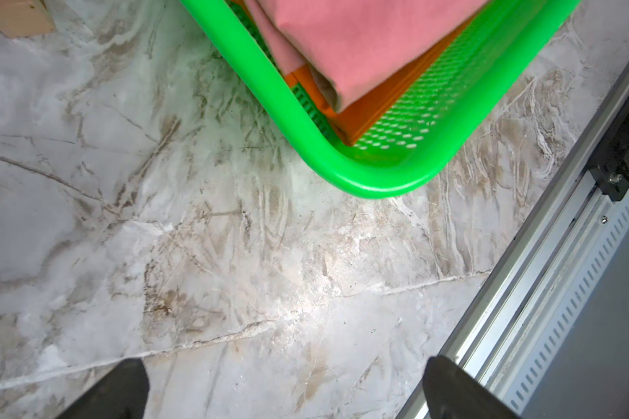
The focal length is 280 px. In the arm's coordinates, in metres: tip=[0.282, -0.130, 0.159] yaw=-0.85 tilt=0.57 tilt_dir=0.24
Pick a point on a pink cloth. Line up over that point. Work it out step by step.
Pink cloth: at (355, 7)
Where the gripper would land: (239, 279)
Error right in the image ≈ 0.061 m
Error up in the image ≈ 0.170 m
Image right, in the arm's axes = (cos(yaw), sin(yaw)) = (cos(-0.85), sin(-0.85)) = (0.660, -0.751)
Image up, in the arm's axes = (-sin(yaw), cos(yaw)) = (0.751, 0.660)
Move = error right × image right + error up × image up = 0.061 × (0.660, -0.751) + 0.170 × (0.751, 0.660) = (0.168, 0.066) m
New position = tip + move = (0.282, -0.130) + (0.168, 0.066) = (0.450, -0.064) m
Distance to move = √(0.168² + 0.066²) = 0.180 m
Lined up to begin with (within 0.02 m)? 0.180 ≥ 0.02, so no
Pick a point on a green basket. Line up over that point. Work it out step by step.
Green basket: at (406, 148)
Where the gripper would land: (239, 279)
Error right in the image ≈ 0.086 m
Error up in the image ≈ 0.086 m
Image right, in the arm's axes = (cos(yaw), sin(yaw)) = (cos(-0.85), sin(-0.85)) = (0.660, -0.751)
Image up, in the arm's axes = (-sin(yaw), cos(yaw)) = (0.751, 0.660)
Move = error right × image right + error up × image up = 0.086 × (0.660, -0.751) + 0.086 × (0.751, 0.660) = (0.121, -0.008) m
New position = tip + move = (0.282, -0.130) + (0.121, -0.008) = (0.403, -0.138) m
Distance to move = √(0.121² + (-0.008)²) = 0.121 m
Lined up to begin with (within 0.02 m)? 0.121 ≥ 0.02, so no
